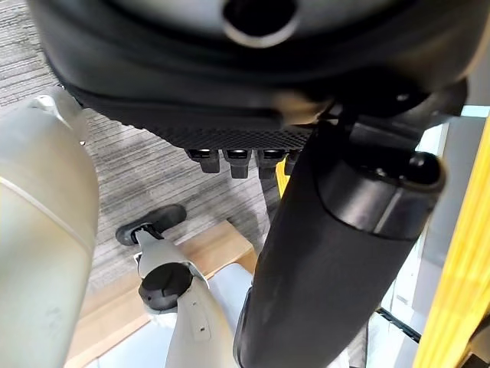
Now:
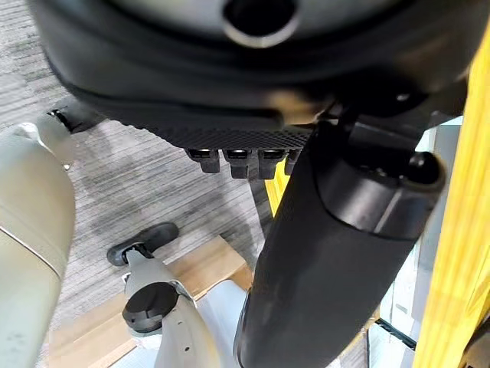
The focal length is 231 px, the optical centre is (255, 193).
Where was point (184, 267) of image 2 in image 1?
[191, 250]
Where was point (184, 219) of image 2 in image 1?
[191, 202]
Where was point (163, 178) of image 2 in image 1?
[172, 159]
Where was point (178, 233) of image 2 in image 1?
[186, 216]
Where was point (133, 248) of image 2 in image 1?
[142, 228]
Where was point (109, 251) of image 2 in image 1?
[118, 230]
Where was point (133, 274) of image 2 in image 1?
[145, 253]
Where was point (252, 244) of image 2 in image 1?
[258, 230]
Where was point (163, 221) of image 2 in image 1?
[171, 203]
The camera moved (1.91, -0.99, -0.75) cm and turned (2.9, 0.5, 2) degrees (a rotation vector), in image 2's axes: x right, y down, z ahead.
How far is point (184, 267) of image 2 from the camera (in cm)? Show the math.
Match in image 1: (191, 250)
Lens distortion: small
With the camera's turn undone = (191, 250) rotated by (-2.9, -0.5, -2) degrees = (190, 265)
Parallax in x = 190 - 184 = 6 px, too small to triangulate
Estimated depth ≈ 63.0 cm
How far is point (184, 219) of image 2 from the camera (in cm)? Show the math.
Match in image 1: (191, 202)
Lens distortion: small
With the camera's turn undone = (191, 202) rotated by (-2.9, -0.5, -2) degrees = (189, 216)
Parallax in x = 189 - 184 = 5 px, too small to triangulate
Estimated depth ≈ 64.1 cm
